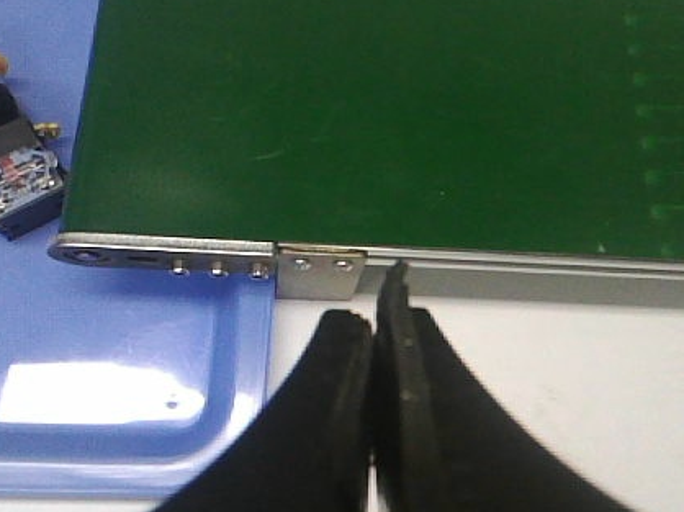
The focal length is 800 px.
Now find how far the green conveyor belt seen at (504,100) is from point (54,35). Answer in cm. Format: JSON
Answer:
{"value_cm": 21.9}
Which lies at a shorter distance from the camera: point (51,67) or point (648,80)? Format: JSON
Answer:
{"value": "point (648,80)"}
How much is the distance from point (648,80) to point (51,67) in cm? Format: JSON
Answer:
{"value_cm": 27.2}
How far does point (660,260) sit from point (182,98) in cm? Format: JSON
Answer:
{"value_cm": 19.4}
